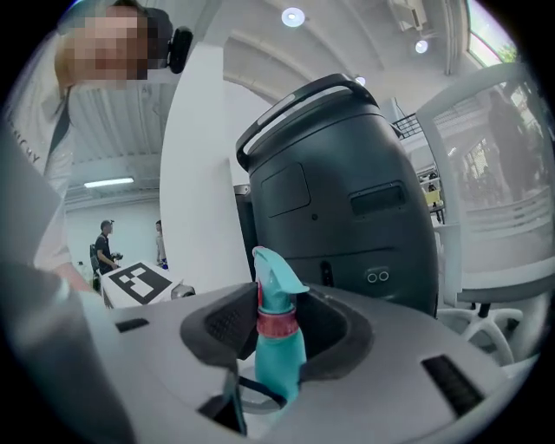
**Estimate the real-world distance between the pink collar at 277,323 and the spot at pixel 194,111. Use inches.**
27.1

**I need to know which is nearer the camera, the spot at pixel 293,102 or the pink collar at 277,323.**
pink collar at 277,323

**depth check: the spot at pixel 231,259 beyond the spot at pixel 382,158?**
Yes.

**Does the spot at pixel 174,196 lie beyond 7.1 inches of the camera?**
Yes.

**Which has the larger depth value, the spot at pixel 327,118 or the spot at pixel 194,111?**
spot at pixel 194,111

